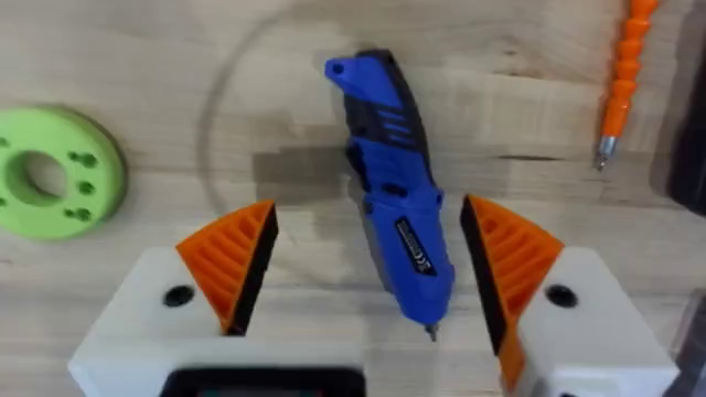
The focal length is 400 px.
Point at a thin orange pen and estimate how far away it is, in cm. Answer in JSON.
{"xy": [623, 66], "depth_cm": 28.6}
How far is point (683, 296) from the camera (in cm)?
36.9
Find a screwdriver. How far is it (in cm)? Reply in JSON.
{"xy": [393, 221], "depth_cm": 27.0}
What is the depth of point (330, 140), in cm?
29.0
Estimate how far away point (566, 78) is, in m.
0.296
